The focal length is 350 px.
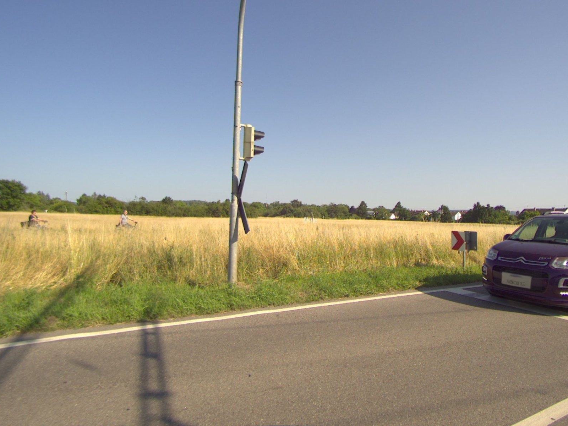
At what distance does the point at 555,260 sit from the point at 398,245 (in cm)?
490

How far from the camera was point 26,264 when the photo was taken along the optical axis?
20.9ft

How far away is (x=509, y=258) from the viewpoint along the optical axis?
21.9 feet

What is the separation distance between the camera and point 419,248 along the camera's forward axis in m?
10.8

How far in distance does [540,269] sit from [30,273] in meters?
8.77

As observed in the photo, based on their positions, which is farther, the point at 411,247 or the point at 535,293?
the point at 411,247

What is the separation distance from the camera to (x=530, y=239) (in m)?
6.53

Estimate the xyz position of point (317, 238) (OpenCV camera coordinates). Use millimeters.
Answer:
(883, 643, 9310)

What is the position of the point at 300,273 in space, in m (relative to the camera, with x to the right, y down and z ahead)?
(0.37, 1.27, 7.67)

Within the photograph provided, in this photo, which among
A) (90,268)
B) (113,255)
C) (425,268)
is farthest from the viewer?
(425,268)

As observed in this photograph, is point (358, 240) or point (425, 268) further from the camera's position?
point (358, 240)

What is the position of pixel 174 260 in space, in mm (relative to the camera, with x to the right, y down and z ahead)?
(-2263, 940, 7192)

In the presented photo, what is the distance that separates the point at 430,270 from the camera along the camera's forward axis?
333 inches

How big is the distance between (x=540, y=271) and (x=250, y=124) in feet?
18.7

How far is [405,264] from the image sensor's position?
961 cm

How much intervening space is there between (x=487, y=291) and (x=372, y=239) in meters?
3.95

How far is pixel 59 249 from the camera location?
656 centimetres

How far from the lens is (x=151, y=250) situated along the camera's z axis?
276 inches

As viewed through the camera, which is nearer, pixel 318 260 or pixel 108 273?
pixel 108 273

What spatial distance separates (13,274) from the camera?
5.88 meters

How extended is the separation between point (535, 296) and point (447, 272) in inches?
86.2

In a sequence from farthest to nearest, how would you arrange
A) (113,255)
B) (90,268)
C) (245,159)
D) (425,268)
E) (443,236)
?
(443,236), (425,268), (113,255), (90,268), (245,159)

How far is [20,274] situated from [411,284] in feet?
23.8
